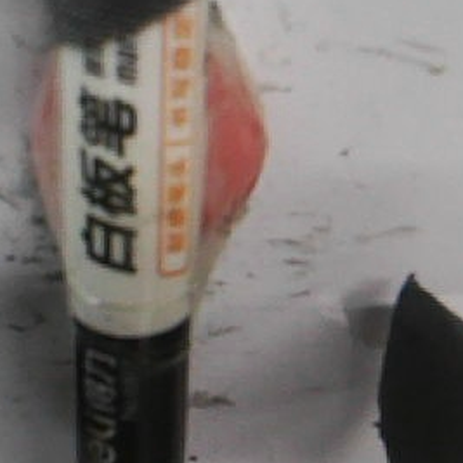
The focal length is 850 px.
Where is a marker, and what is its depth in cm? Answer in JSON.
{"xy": [132, 89], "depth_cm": 7.9}
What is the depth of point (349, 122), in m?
0.107
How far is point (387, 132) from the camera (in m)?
0.107
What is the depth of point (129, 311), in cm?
9.0
